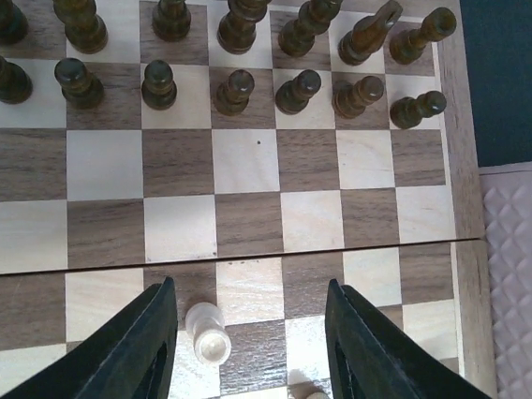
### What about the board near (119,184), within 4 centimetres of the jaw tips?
No

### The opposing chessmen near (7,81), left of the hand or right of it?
Left

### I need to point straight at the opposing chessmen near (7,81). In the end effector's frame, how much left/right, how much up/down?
Left by 9.3 centimetres and up by 4.5 centimetres

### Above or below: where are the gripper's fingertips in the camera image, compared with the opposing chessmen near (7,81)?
Below

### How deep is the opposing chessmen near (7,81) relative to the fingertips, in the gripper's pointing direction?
6.5 centimetres

